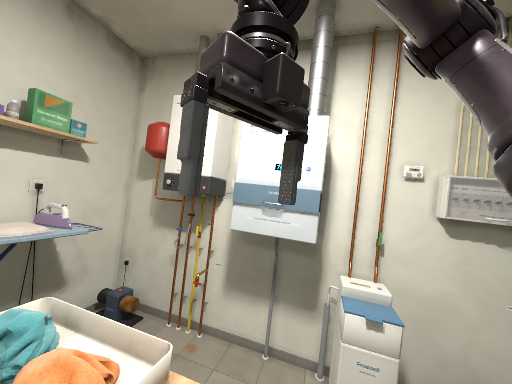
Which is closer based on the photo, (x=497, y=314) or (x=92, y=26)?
(x=497, y=314)

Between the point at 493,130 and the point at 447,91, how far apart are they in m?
1.609

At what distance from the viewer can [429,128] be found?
1407 millimetres

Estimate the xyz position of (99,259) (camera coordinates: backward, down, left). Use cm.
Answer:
(-195.3, 62.1, 144.0)

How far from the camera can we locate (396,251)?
1.430m

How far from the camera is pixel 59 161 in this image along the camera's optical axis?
5.190 feet

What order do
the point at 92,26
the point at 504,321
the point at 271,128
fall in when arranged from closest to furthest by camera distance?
the point at 271,128 < the point at 504,321 < the point at 92,26

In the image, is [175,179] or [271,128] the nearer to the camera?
[271,128]

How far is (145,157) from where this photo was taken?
211.1 centimetres

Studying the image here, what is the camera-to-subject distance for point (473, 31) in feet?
0.959

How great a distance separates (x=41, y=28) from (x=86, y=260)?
173.7 centimetres

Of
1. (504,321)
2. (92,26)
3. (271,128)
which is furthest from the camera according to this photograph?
(92,26)

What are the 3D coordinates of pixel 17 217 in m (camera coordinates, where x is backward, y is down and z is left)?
(-1.395, 0.168, 1.569)

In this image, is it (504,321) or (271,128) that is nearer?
(271,128)

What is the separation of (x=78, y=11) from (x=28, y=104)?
2.900 ft

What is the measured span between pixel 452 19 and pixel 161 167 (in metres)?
2.118

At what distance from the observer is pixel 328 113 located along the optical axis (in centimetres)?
160.5

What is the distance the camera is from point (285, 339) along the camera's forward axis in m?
1.622

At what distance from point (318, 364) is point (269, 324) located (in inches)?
16.23

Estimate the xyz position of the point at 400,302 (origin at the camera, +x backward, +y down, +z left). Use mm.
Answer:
(-1410, 734, -960)

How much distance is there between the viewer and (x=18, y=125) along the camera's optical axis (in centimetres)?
125.7

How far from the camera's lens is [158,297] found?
78.22 inches

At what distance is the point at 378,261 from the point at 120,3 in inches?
101.55
